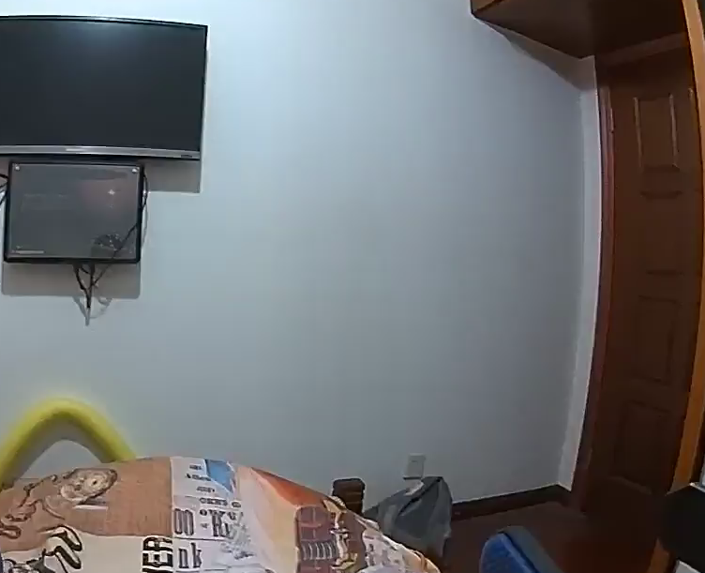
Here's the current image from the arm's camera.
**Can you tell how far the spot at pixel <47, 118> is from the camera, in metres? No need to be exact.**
1.41 metres

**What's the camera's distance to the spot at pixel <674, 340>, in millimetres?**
2032 millimetres

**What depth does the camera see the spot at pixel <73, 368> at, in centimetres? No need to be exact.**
154 centimetres

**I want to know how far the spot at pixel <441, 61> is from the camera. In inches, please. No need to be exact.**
82 inches

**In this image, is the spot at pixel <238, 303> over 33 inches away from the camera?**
yes

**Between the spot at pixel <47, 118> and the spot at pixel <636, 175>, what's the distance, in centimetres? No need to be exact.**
219 centimetres

